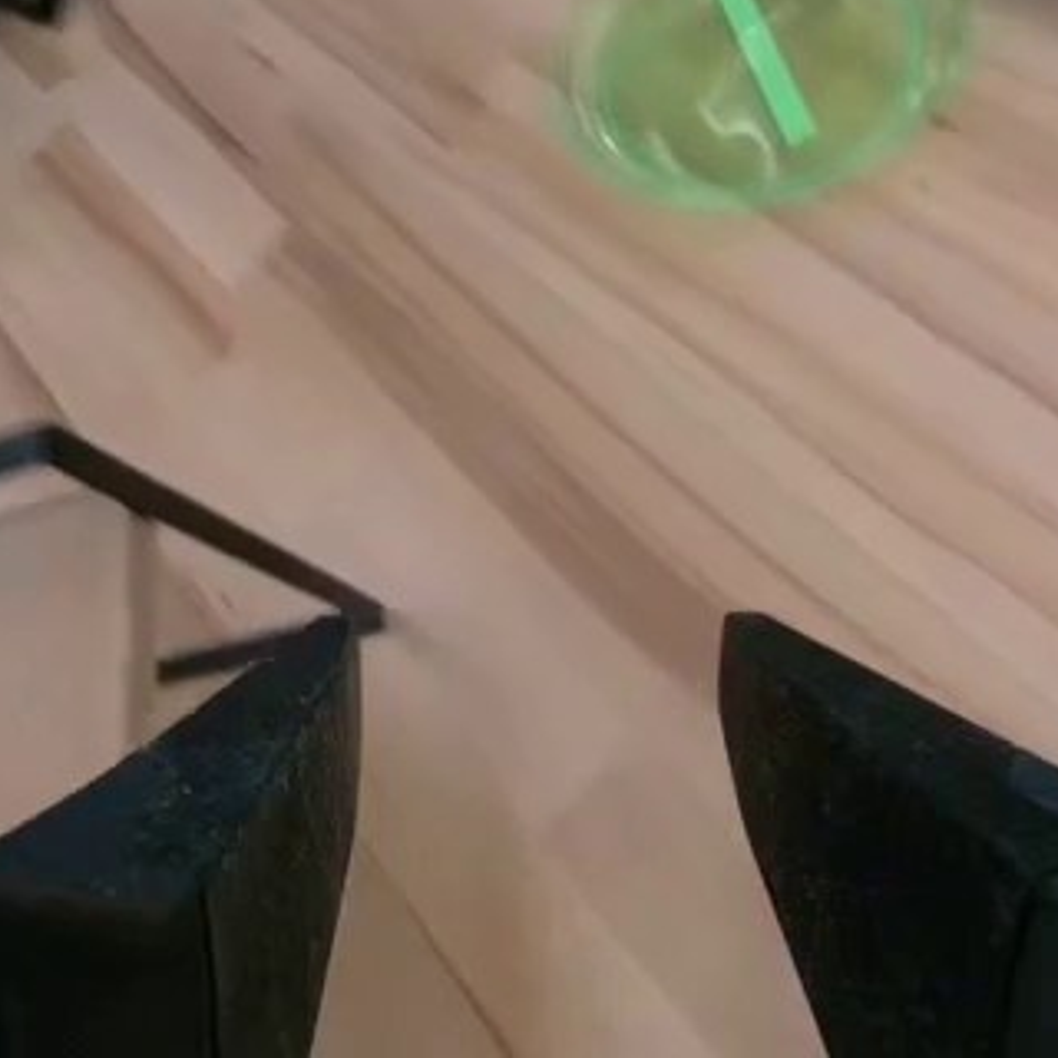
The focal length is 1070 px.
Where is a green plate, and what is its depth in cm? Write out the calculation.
Location: (765, 64)
Endpoints: (570, 44), (967, 44)
Size in pixels = 967 − 570 = 397 px
Real size ≈ 15.8 cm
Distance = focal length × real size ÷ size in pixels = 1070 × 15.8 ÷ 397 = 42.6 cm
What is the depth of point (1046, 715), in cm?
30.4
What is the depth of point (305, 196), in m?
0.489
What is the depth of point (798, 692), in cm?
8.7
